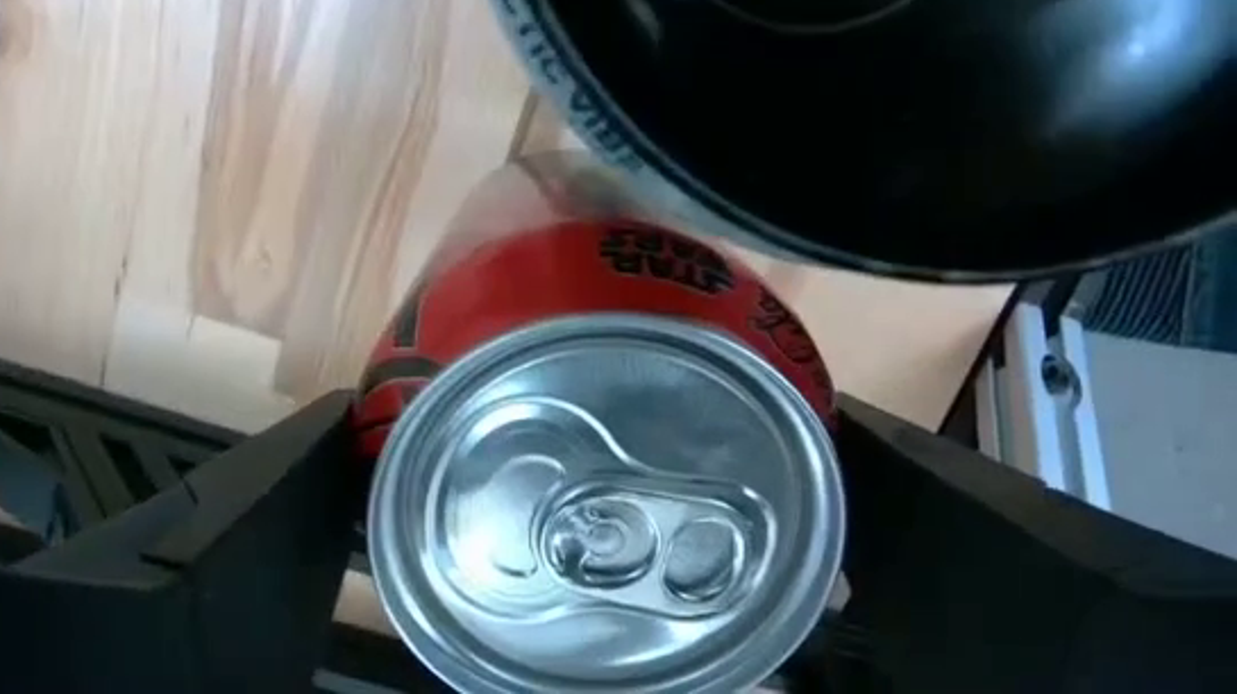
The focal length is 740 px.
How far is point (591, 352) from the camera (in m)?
0.079
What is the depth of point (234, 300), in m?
0.208
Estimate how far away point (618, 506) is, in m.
0.082
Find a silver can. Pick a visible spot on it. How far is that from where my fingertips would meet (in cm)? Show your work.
Where the fingertips would meet: at (585, 421), depth ≈ 11.0 cm
Silver can: at (609, 493), depth ≈ 8.1 cm
Ahead = object depth - fingertip depth = 8.1 - 11.0 = -2.9 cm
Right of the fingertips ≈ 0.0 cm
Down from the fingertips ≈ 0.3 cm
Total distance = sqrt(ahead^2 + right^2 + down^2) = sqrt((-2.9)^2 + 0.0^2 + 0.3^2) = 2.9 cm
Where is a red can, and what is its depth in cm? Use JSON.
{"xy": [552, 250], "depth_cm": 8.8}
